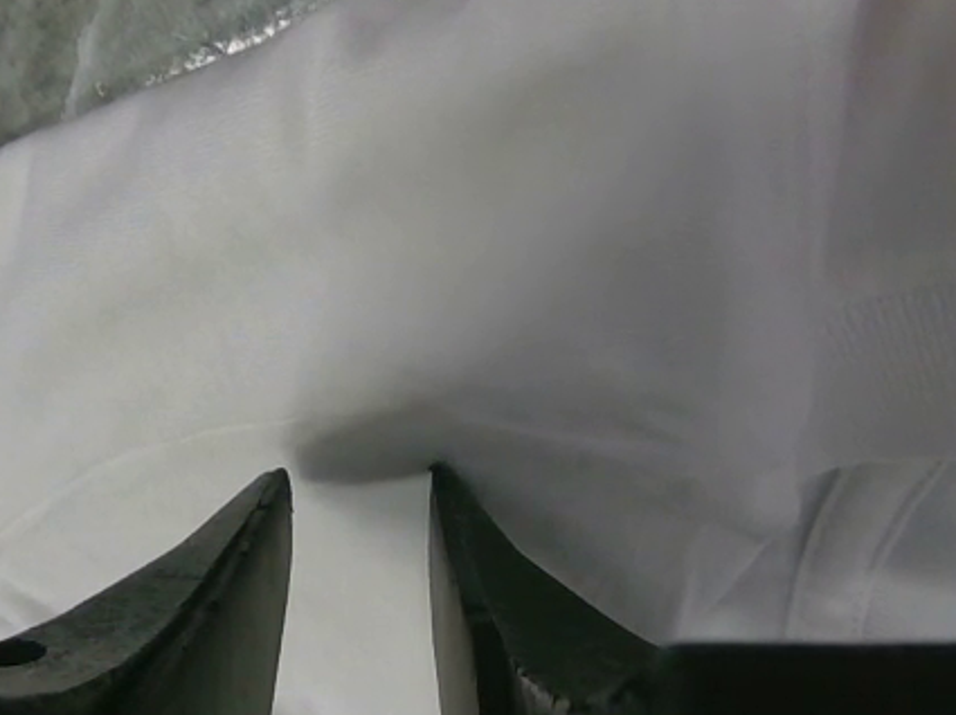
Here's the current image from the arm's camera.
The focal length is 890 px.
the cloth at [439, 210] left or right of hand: right
